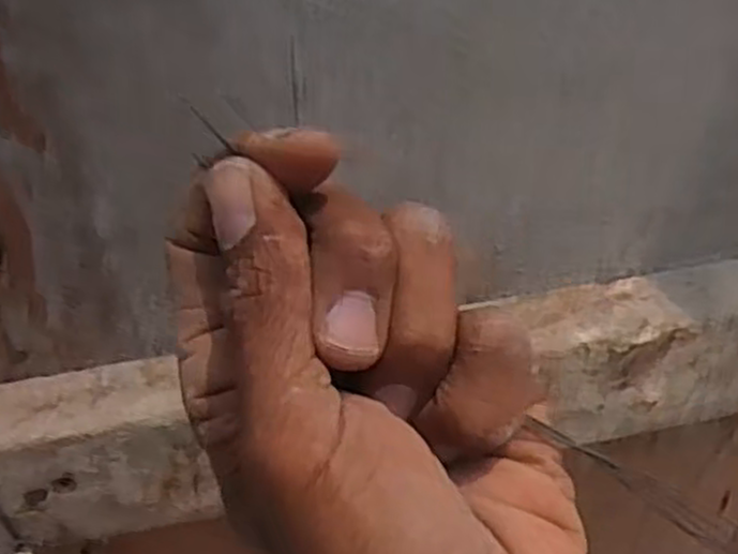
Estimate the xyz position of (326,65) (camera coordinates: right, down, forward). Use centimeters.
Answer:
(-1.4, -6.8, 29.8)

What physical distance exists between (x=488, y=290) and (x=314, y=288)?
0.185m

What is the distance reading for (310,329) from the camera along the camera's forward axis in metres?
0.185

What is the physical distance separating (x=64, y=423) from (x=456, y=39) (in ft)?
0.628

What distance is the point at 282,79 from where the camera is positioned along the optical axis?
29.7 centimetres

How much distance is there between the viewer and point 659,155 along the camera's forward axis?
1.160 ft

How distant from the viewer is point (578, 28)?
31.7 centimetres

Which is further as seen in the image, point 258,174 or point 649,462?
point 649,462

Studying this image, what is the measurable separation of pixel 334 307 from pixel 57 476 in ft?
0.576

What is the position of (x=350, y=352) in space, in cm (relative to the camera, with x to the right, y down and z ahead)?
(-0.4, 1.7, 18.7)

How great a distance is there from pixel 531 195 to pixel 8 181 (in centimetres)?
19.2

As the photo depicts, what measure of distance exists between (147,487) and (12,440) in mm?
53

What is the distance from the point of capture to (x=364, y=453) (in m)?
0.170

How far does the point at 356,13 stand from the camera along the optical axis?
0.292 metres

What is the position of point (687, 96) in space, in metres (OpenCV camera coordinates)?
(0.121, -0.067, 0.343)

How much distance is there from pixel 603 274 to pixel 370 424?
0.225 metres

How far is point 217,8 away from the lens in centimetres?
28.2

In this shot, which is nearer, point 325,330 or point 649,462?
point 325,330

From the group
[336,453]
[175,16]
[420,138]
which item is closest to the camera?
[336,453]

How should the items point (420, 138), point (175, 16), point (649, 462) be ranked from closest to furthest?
point (175, 16) → point (420, 138) → point (649, 462)

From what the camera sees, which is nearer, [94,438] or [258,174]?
[258,174]

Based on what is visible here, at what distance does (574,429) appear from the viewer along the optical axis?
1.208ft

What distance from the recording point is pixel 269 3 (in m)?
0.285
